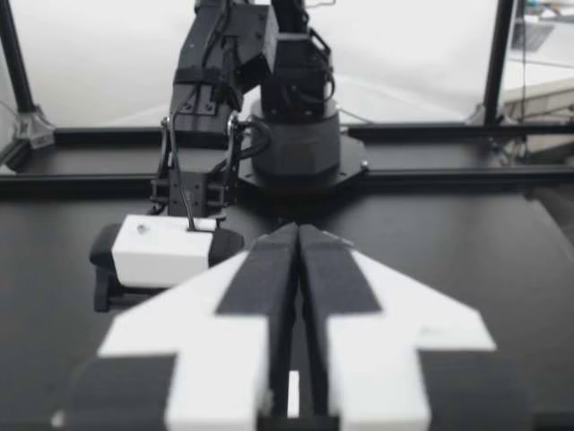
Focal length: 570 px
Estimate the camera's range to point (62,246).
65.6 centimetres
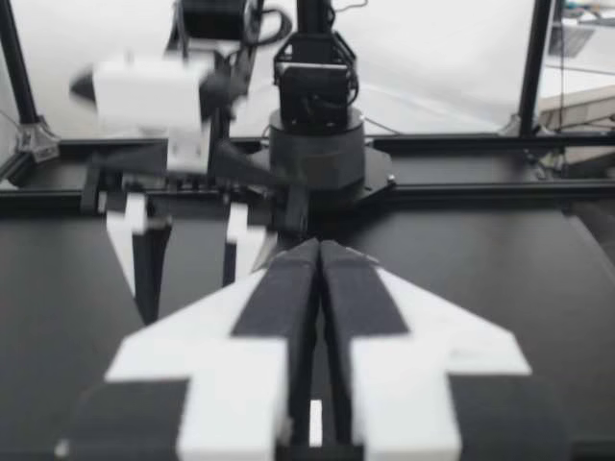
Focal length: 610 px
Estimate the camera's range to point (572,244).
68.1 centimetres
